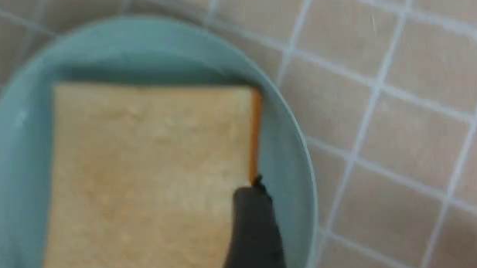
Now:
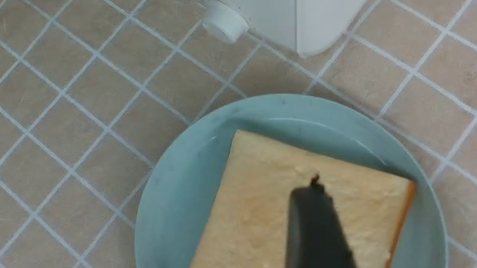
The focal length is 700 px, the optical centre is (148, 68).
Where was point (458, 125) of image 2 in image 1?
[295, 1]
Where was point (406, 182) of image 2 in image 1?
[249, 93]
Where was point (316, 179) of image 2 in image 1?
[149, 121]
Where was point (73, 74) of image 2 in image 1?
out of view
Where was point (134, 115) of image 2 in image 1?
out of view
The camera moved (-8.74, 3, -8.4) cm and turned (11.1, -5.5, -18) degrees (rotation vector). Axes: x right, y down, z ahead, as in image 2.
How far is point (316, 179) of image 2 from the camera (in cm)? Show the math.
In image 1: (149, 121)
Lens distortion: small
With the camera's turn undone = (149, 121) rotated by (-11.1, 5.5, 18) degrees = (178, 268)
Disparity in x = 178 - 316 = -138 px
Pixels from centre = 178 - 148 = 30 px
Depth = (focal length × move right - pixels from centre × move ahead) / disparity = (700 × (-8.74) - 30 × (-8.4)) / (-138) = (-6118 - (-252)) / (-138) = -5866 / (-138) = 42.5 cm
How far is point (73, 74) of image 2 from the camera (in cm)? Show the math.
In image 1: out of view, so can't triangulate
Depth by eye ≈ 54.1 cm
